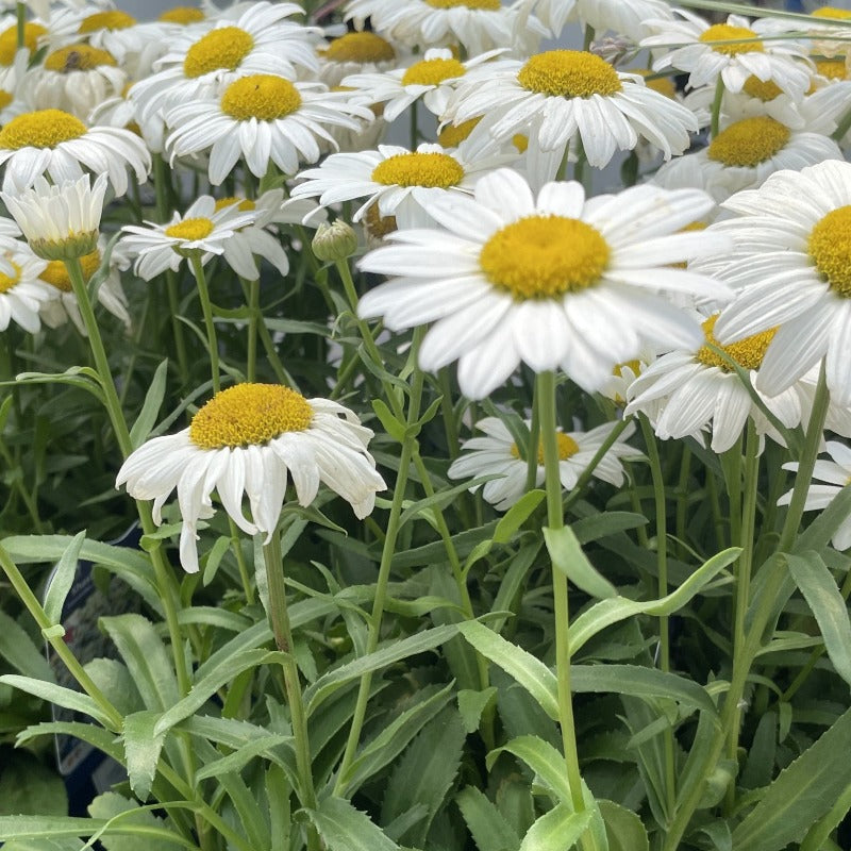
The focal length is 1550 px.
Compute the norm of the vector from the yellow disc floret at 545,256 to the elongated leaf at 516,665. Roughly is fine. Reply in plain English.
The distance is about 11 cm.
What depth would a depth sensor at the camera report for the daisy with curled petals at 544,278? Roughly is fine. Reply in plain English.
30 cm from the camera.
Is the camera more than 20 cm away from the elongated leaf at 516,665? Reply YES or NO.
YES.
